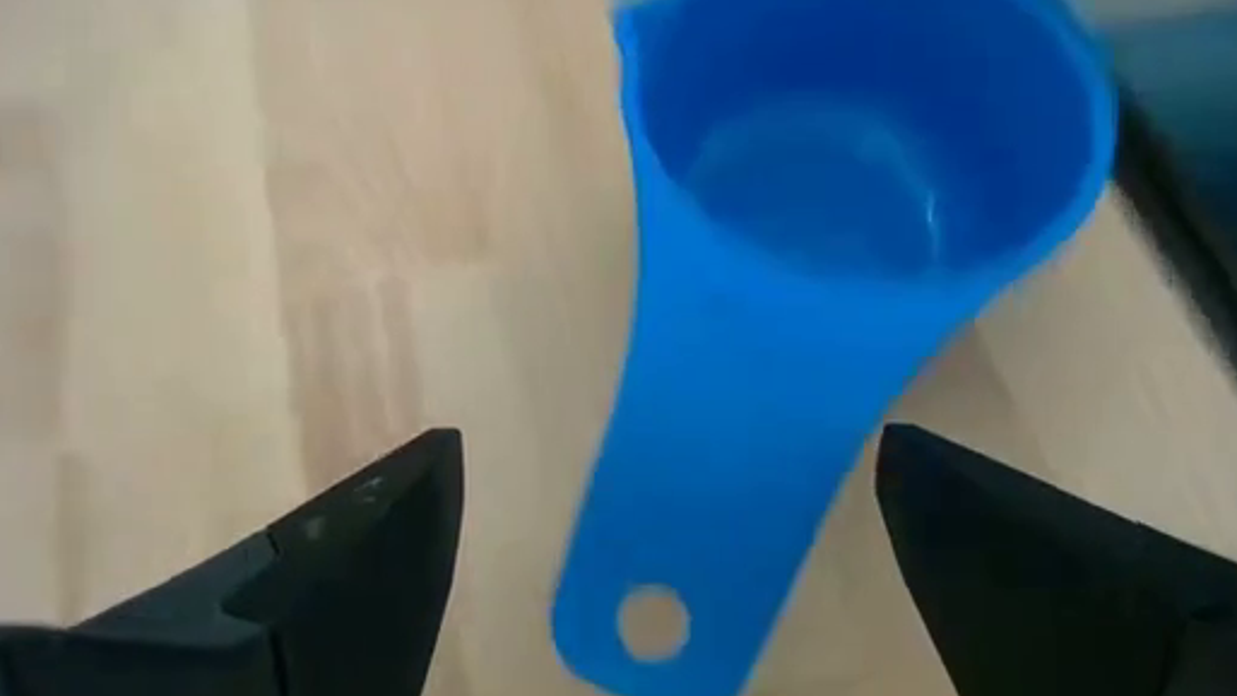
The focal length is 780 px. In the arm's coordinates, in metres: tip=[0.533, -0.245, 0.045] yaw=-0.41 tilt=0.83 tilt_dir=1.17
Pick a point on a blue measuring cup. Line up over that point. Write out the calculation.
Blue measuring cup: at (824, 328)
Spot straight below the gripper: (671, 475)
Error right in the picture ~ 0.022 m
Error up in the picture ~ 0.018 m
Picture right, in the arm's axes = (cos(yaw), sin(yaw)) = (cos(-0.41), sin(-0.41)) = (0.917, -0.399)
Picture up, in the arm's axes = (-sin(yaw), cos(yaw)) = (0.399, 0.917)
Move = error right * picture right + error up * picture up = 0.022 * (0.917, -0.399) + 0.018 * (0.399, 0.917) = (0.027, 0.008) m
New position = tip + move = (0.533, -0.245) + (0.027, 0.008) = (0.560, -0.237) m
Distance to move = sqrt(0.027**2 + 0.008**2) = 0.028 m
Lined up before moving (within 0.02 m)? 0.028 >= 0.02, so no
